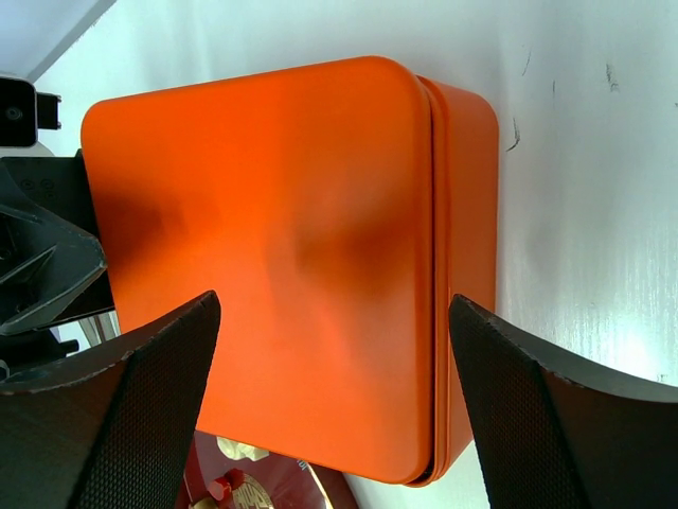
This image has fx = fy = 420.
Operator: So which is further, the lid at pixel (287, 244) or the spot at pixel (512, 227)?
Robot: The spot at pixel (512, 227)
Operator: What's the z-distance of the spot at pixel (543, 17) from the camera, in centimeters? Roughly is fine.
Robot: 18 cm
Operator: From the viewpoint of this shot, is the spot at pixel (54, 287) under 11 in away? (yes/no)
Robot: Yes
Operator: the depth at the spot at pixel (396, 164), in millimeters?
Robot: 140 mm
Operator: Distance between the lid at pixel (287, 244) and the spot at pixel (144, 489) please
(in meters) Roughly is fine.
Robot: 0.10 m
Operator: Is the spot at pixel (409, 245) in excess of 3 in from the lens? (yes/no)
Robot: Yes
